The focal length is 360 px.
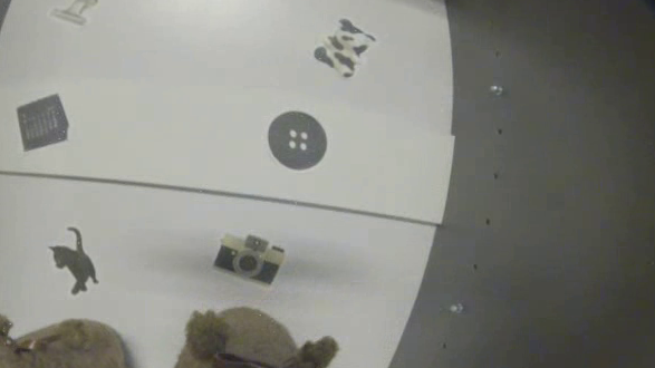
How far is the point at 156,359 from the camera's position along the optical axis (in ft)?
0.711

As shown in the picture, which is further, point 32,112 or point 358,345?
point 358,345

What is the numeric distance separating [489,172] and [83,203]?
279 mm

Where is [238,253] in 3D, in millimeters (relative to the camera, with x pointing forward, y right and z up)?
(233, -60, -54)

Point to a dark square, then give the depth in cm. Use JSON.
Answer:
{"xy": [42, 122], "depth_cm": 19.0}

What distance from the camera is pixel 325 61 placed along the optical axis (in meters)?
0.246

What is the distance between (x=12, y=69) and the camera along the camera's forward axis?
17.8 cm

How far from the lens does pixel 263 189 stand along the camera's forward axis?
0.235m

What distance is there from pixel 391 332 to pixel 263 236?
0.141m

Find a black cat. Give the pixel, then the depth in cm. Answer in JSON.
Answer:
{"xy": [76, 261], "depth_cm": 20.1}

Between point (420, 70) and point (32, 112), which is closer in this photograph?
point (32, 112)

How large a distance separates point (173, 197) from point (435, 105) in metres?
0.213

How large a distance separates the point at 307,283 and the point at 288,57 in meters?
0.183

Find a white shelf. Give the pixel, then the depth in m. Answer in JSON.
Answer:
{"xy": [212, 165], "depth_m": 0.226}

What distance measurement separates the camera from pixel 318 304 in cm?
25.0

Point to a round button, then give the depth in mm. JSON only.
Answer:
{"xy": [298, 141], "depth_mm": 241}

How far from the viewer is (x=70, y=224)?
20.0 cm

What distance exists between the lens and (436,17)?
0.271 metres

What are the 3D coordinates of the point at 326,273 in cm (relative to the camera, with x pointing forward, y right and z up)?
(25.0, 0.1, -7.2)

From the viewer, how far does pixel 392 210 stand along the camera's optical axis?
260 millimetres
